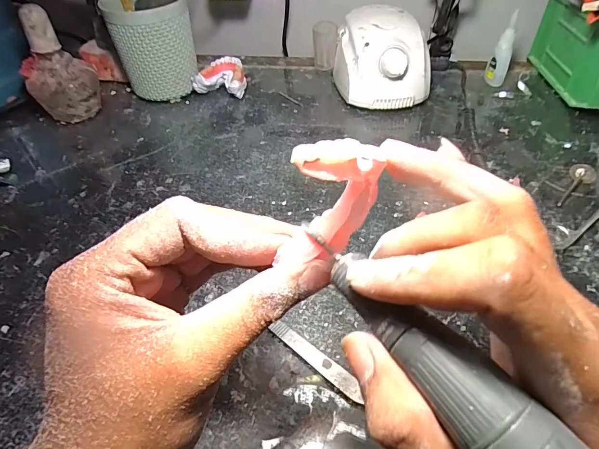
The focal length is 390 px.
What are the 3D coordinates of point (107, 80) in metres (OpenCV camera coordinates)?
(-0.259, -0.194, 0.520)

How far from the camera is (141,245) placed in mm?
142

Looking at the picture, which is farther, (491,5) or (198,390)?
(491,5)

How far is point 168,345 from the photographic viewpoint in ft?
0.45

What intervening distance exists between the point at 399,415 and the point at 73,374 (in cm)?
11.0

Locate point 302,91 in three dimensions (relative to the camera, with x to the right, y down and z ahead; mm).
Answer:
(4, -175, 507)

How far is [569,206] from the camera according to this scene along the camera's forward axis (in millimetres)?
349

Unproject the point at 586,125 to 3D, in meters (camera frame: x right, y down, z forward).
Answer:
(0.324, -0.112, 0.436)

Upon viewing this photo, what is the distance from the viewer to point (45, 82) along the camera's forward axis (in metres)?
0.42

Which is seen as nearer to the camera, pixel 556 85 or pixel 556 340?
pixel 556 340

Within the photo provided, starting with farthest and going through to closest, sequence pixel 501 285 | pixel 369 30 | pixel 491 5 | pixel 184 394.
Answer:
1. pixel 491 5
2. pixel 369 30
3. pixel 184 394
4. pixel 501 285

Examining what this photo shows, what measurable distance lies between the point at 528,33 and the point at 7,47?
0.68m

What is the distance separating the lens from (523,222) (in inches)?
5.49

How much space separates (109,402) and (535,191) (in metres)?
0.38

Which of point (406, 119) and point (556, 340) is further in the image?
point (406, 119)

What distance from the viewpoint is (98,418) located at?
133 millimetres

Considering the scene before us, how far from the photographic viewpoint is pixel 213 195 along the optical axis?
0.37 meters

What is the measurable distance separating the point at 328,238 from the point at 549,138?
0.38 metres

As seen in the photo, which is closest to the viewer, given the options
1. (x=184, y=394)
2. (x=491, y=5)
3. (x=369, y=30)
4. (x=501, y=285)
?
(x=501, y=285)

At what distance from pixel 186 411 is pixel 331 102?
0.42 metres

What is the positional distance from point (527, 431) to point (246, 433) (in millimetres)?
169

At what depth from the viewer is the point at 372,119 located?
456 millimetres

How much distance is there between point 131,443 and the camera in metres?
0.13
